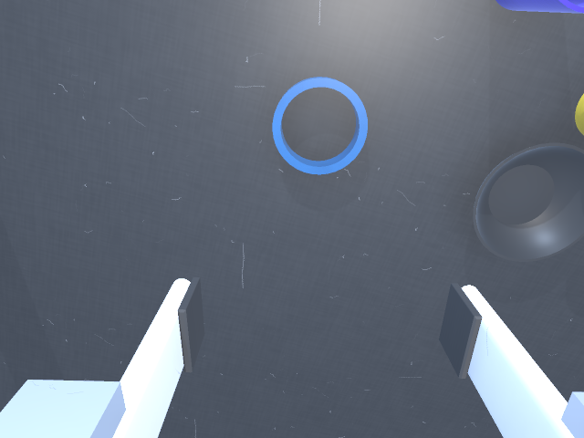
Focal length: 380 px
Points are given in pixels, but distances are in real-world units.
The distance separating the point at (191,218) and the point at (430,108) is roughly 28 centimetres.
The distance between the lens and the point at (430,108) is 38 centimetres.
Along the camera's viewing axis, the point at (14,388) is 54 centimetres out.
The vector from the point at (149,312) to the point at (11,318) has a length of 18 centimetres.
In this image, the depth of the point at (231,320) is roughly 49 centimetres.
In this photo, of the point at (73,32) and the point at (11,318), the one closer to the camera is the point at (73,32).
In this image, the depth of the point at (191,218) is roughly 43 centimetres.
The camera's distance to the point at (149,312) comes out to 48 centimetres.
